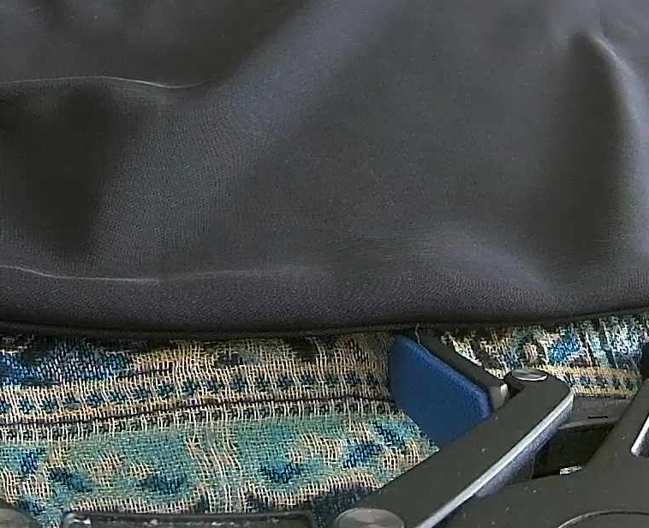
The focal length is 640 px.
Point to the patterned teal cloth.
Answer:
[174, 442]

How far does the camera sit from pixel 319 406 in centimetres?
15.2

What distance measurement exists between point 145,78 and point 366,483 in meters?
0.132

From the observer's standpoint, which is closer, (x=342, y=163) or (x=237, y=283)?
(x=237, y=283)

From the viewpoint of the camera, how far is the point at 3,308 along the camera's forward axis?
0.451ft

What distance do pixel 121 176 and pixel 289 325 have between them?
59mm

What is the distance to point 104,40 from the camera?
0.191 metres

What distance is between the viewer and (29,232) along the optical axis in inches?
5.89

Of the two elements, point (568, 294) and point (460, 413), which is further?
point (568, 294)

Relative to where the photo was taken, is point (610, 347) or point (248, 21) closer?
point (610, 347)

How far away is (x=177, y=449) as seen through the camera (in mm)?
140

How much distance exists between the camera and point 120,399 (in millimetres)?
143

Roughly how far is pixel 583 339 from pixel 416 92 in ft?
0.301

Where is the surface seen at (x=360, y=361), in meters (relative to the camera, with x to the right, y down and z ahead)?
(0.009, 0.024, 0.160)

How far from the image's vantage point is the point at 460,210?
0.175 metres

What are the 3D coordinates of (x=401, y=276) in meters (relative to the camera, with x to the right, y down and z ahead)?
(0.019, 0.003, 0.157)

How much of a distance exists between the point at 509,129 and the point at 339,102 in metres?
0.056

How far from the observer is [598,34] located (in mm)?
231
